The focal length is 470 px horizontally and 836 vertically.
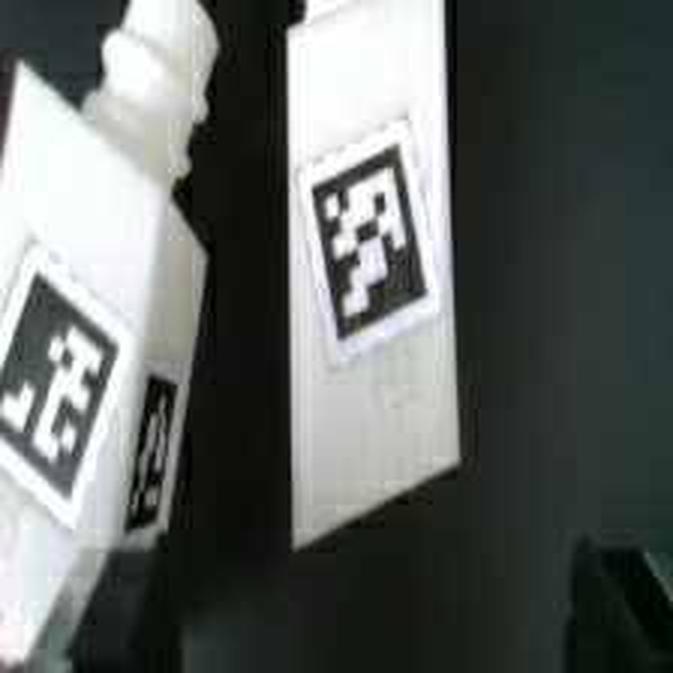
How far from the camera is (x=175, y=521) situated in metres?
0.127

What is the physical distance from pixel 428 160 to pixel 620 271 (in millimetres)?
73

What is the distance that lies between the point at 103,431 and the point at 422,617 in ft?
0.272

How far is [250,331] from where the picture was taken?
13.2 centimetres

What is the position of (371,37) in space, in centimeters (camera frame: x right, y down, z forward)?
(0.6, -3.5, 10.0)

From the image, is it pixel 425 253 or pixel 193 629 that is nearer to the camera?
pixel 425 253

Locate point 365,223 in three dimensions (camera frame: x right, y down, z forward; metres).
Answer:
(0.005, -0.012, 0.097)

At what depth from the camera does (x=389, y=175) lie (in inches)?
3.84

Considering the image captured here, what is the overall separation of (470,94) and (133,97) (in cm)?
9.0

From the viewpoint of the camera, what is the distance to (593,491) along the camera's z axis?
0.431 ft

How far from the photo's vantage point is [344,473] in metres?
0.094

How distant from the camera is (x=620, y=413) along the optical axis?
0.437 feet

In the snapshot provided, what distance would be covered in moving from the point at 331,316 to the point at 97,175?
1.96 inches

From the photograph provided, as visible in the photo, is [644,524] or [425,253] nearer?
[425,253]

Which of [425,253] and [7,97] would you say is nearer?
[425,253]

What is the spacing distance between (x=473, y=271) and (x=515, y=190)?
0.018 metres

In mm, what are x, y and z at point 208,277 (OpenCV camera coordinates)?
(-37, -8, 133)

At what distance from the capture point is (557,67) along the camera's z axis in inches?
5.47

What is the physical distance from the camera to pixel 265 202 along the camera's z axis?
0.134m

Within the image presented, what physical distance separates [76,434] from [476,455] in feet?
0.319

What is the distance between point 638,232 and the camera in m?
0.137
